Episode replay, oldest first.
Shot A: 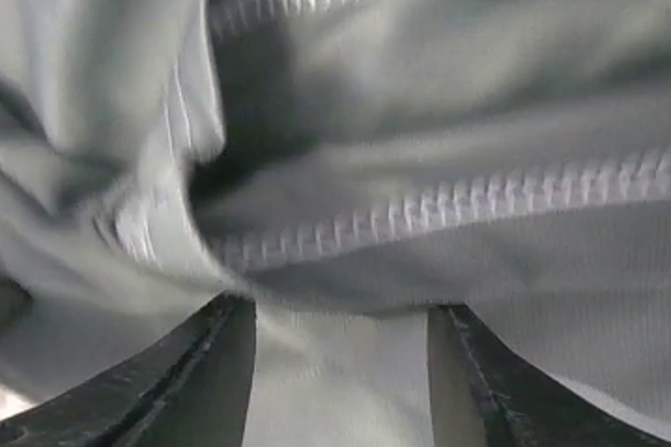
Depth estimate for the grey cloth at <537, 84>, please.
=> About 0.120 m
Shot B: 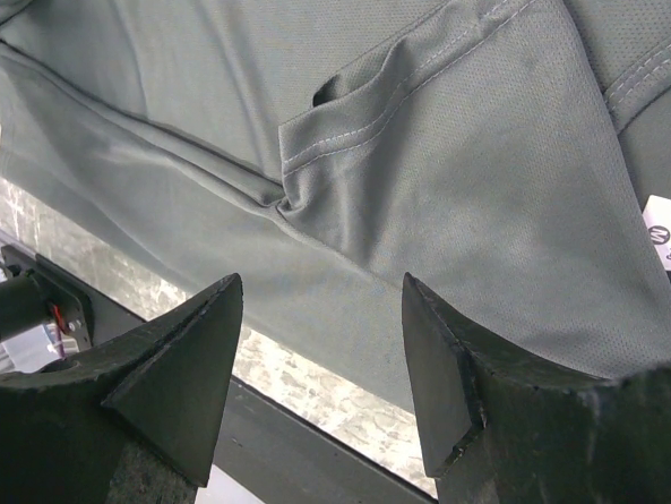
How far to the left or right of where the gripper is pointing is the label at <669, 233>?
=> 0.118 m right
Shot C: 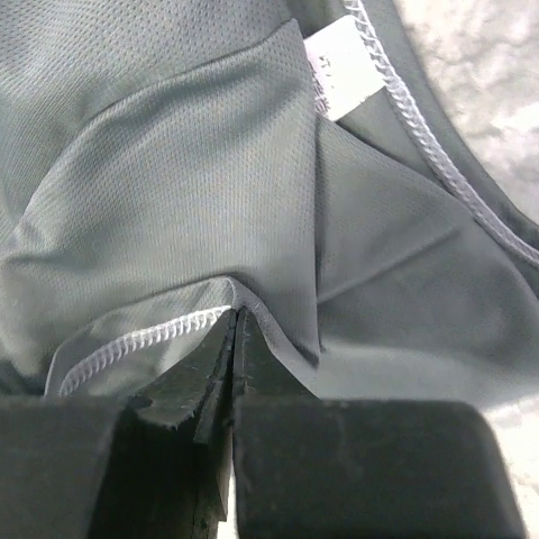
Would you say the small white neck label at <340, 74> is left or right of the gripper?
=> Right
